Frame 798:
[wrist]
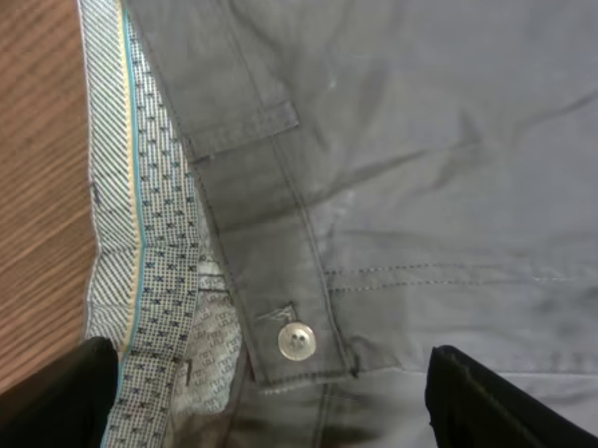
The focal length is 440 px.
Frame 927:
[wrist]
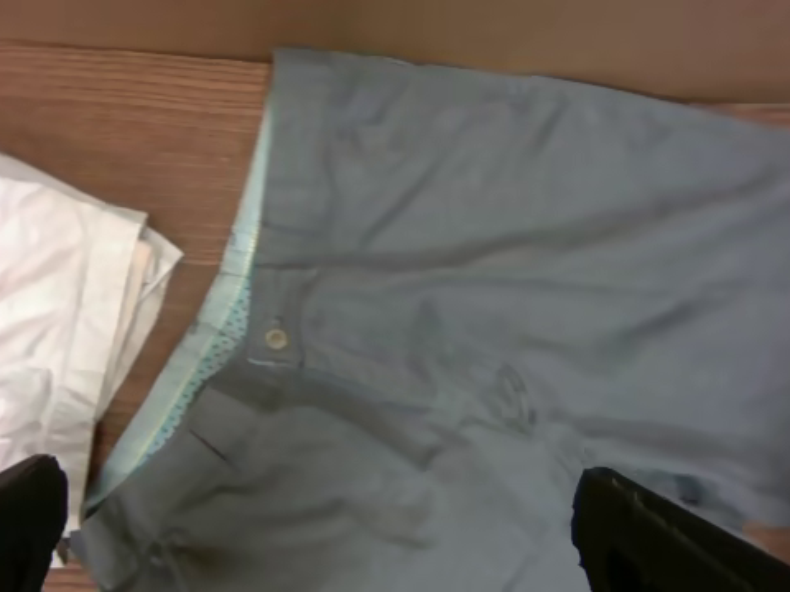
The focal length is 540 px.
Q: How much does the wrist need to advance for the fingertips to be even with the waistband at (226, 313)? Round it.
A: 11 in
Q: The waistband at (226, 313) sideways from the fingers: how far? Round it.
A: Left by 3 in
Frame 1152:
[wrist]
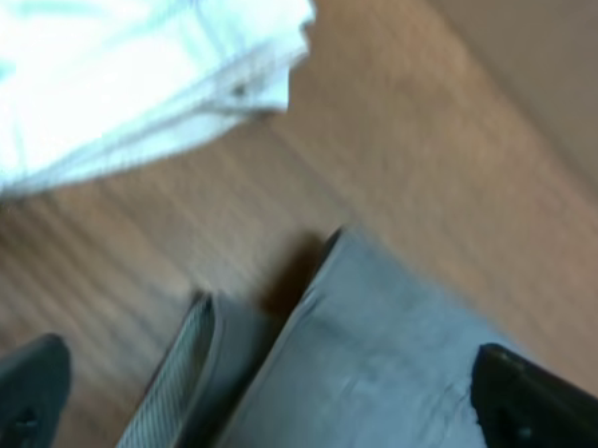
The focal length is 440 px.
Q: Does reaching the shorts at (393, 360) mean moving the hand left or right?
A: Right
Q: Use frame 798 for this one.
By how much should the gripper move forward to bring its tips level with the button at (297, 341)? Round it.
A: 3 in
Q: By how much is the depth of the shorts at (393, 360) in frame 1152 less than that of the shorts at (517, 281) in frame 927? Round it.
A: 7 in
